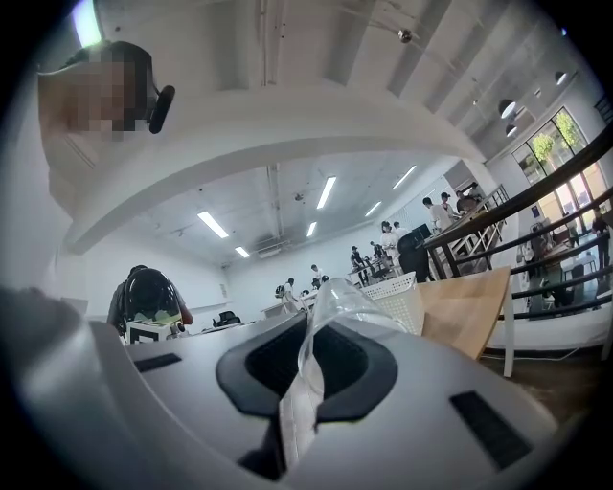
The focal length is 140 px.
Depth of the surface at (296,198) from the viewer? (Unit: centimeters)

304.8 cm.

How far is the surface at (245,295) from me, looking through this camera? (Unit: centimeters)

542.9 cm.

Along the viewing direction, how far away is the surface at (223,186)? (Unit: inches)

100.9 in.

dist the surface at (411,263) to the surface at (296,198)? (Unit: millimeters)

2496 mm.

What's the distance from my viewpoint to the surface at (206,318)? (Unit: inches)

139.8 in.

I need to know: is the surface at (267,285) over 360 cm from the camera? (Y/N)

Y.

